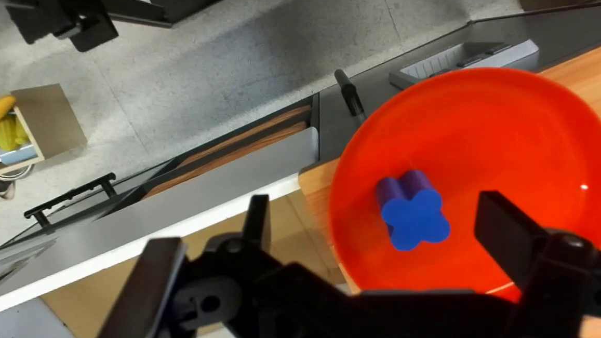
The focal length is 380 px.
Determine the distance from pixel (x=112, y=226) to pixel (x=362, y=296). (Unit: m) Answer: 0.379 m
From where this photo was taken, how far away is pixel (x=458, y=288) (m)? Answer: The depth is 0.260 m.
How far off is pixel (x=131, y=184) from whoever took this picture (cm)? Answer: Around 78.8 cm.
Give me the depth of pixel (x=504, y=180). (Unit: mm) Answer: 241 mm.
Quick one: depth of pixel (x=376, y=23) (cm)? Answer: Somewhere near 77.0 cm.
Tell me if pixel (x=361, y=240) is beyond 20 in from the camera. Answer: no
